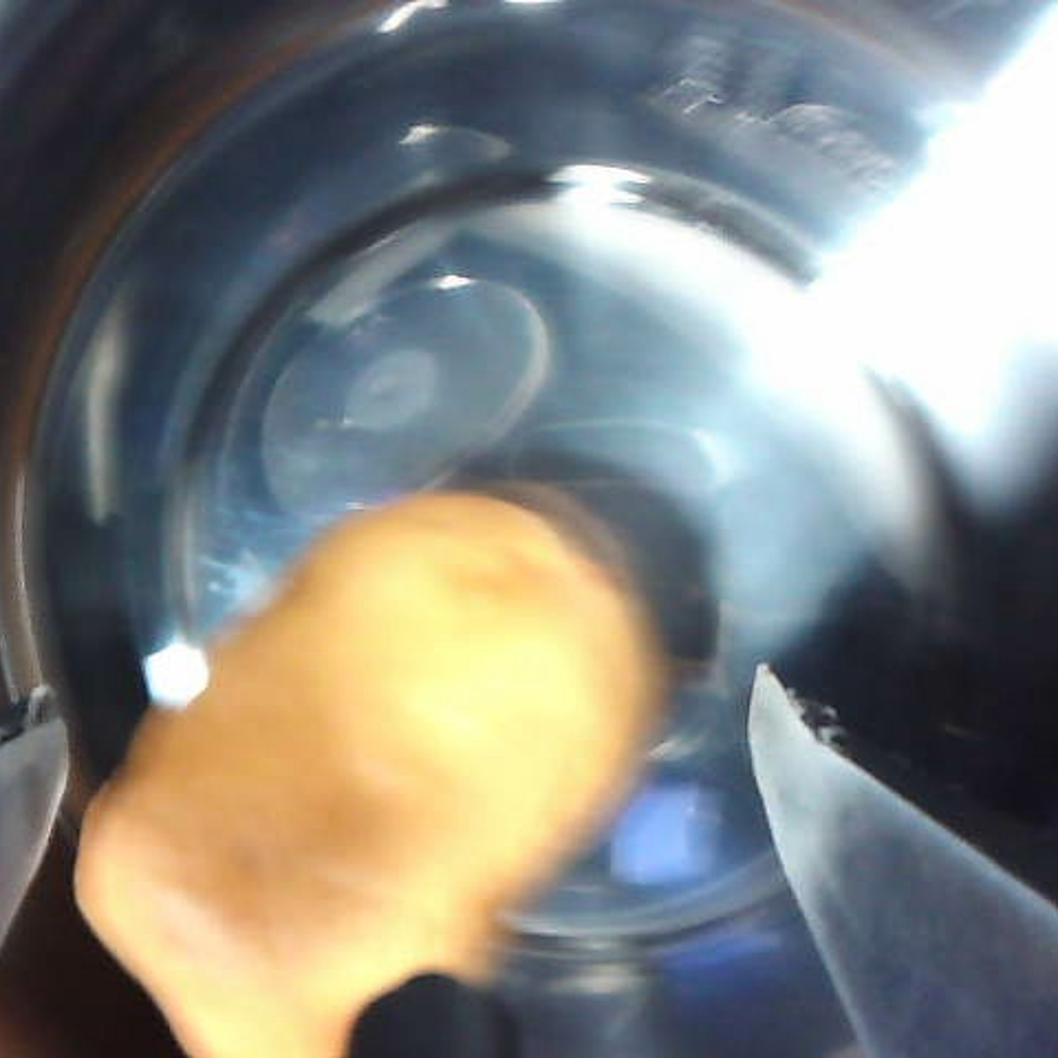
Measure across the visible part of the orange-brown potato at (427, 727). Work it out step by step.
True size ≈ 8.0 cm
Endpoints: (163, 1009), (589, 556)
Size in the image = √((589 − 163)² + (1009 − 556)²) = 622 px
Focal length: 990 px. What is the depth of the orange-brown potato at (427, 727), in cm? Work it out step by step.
Distance = focal length × true size / size in the image = 990 × 8.0 / 622 = 12.7 cm
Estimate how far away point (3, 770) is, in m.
0.11
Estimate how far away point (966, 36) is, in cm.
12.0
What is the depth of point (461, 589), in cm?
12.3
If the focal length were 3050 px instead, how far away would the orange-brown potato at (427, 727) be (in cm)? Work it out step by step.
Distance = focal length × true size / size in the image = 3050 × 8.0 / 622 = 39.2 cm
